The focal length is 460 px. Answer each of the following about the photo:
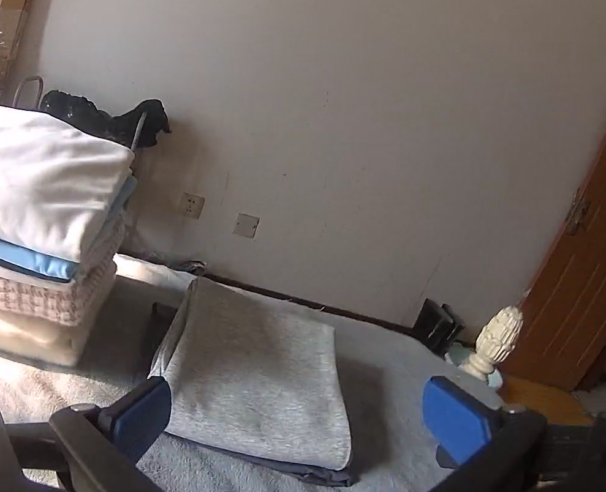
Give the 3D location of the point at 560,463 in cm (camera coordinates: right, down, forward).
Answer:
(5.7, 4.7, 8.1)

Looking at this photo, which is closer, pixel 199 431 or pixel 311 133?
pixel 199 431

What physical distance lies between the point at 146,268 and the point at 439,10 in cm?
145.6

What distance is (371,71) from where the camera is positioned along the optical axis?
62.68 inches

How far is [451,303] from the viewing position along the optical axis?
2.025 metres

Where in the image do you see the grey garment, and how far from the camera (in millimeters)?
(257, 372), 497 millimeters

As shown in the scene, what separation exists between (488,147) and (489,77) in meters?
0.296

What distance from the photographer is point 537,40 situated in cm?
161.0

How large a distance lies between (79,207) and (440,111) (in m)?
1.591

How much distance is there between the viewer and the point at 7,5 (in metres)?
1.201

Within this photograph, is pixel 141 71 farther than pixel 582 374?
No

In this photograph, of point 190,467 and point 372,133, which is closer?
point 190,467

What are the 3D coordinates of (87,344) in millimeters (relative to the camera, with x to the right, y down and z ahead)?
(-262, 117, 505)

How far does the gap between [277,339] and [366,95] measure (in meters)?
1.282

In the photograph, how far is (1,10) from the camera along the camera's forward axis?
1200mm

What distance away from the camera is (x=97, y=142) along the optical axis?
48.1 cm

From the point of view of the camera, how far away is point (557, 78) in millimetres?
1681

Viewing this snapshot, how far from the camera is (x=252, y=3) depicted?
4.714 feet
